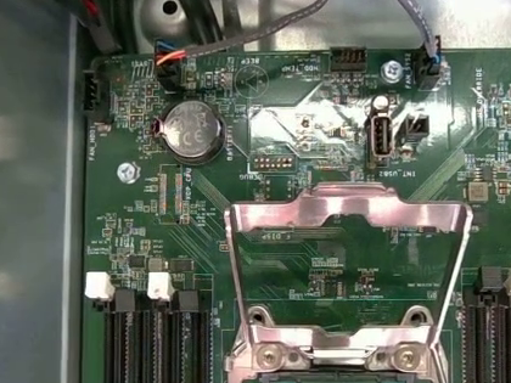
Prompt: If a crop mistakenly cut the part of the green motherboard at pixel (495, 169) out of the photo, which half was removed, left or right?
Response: right

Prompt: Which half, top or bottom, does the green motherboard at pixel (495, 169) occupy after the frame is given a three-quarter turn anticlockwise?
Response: bottom

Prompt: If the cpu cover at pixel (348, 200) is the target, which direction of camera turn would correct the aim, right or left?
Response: right

